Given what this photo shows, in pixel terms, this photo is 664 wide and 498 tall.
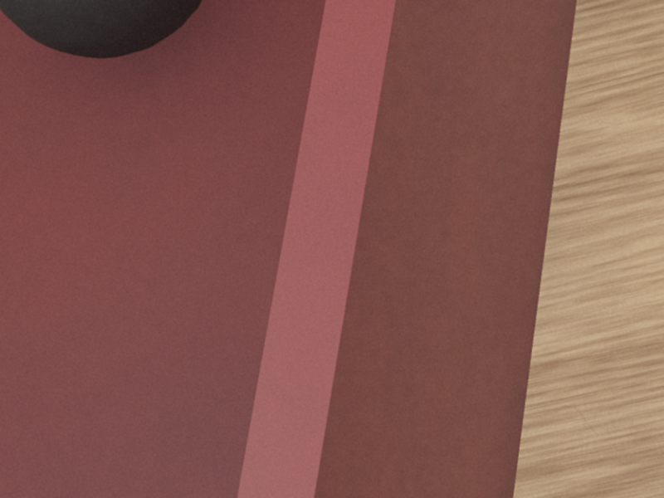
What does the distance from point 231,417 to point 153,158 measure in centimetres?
8.0

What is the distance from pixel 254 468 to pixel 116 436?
0.646 ft

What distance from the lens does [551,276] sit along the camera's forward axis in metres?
0.477

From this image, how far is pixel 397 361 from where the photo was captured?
33.7 centimetres

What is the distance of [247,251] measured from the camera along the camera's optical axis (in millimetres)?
497

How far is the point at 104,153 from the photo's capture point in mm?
519

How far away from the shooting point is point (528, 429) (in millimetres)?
463

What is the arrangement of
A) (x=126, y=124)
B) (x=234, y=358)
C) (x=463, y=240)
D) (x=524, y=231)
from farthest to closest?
(x=126, y=124)
(x=234, y=358)
(x=524, y=231)
(x=463, y=240)

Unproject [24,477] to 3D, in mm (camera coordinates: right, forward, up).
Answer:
(-81, 489, -60)

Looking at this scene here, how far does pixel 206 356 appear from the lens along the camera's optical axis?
19.24 inches

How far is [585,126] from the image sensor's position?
1.606 ft

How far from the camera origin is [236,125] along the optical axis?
20.15 inches

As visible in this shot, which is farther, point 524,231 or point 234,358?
point 234,358

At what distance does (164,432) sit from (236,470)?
23mm

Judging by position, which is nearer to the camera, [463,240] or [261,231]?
[463,240]

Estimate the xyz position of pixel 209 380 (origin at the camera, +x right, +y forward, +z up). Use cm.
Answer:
(-3.2, 48.6, -3.4)

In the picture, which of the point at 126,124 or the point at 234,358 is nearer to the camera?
the point at 234,358

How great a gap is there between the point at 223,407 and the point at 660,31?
153mm

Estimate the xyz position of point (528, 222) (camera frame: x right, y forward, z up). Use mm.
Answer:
(48, 454, 7)

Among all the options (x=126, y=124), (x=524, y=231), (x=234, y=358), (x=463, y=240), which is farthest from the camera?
(x=126, y=124)

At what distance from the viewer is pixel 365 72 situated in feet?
1.038

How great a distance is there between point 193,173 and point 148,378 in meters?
0.059
